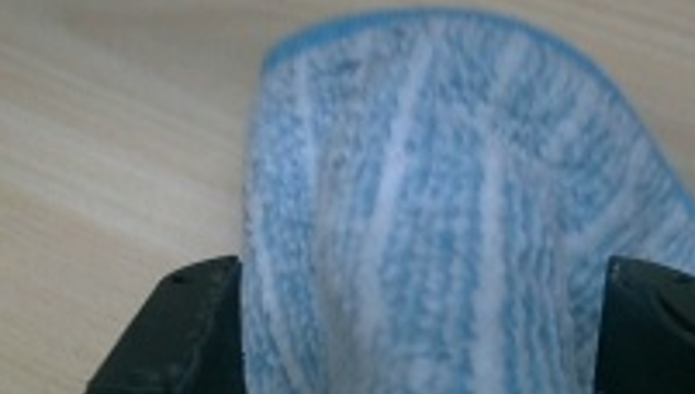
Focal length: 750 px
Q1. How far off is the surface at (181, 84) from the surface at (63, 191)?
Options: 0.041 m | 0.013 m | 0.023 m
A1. 0.041 m

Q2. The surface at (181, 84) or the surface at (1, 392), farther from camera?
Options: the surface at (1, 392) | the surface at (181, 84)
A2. the surface at (181, 84)

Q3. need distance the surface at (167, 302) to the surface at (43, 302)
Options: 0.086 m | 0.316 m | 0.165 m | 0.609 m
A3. 0.086 m

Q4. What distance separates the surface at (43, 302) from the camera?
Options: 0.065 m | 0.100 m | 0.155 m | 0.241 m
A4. 0.155 m

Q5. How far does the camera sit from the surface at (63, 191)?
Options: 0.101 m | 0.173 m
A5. 0.173 m

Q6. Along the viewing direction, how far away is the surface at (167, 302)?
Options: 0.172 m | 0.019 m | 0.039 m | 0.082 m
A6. 0.082 m

